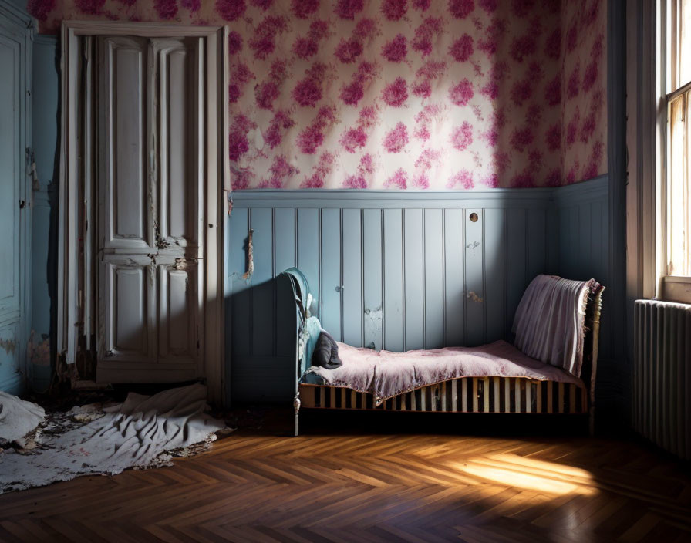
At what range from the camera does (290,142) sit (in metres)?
3.47

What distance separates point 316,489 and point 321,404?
0.69 metres

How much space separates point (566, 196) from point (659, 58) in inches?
39.1

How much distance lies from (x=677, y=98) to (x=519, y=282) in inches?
55.9

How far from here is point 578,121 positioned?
330 cm

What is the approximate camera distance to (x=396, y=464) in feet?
7.84

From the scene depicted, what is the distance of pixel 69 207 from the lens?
3.38 metres

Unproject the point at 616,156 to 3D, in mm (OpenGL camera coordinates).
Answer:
(1526, 645, -2881)

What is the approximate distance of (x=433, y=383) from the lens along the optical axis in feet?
9.09

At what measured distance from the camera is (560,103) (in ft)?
11.5

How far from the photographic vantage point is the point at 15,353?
131 inches

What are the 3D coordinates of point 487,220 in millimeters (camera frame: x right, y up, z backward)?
(971, 345, -3494)

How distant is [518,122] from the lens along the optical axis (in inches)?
138

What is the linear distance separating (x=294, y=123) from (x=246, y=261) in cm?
99

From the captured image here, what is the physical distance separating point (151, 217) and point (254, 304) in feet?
2.93

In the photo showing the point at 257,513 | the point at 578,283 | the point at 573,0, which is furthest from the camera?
the point at 573,0

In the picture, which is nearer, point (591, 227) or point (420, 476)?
point (420, 476)

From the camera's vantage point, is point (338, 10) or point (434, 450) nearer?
point (434, 450)

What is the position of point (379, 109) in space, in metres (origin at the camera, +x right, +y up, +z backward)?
(0.23, 1.11, -3.49)

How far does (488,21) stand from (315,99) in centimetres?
130

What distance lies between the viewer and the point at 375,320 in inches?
137

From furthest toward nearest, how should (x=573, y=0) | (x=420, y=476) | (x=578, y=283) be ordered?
(x=573, y=0)
(x=578, y=283)
(x=420, y=476)

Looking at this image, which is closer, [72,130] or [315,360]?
[315,360]
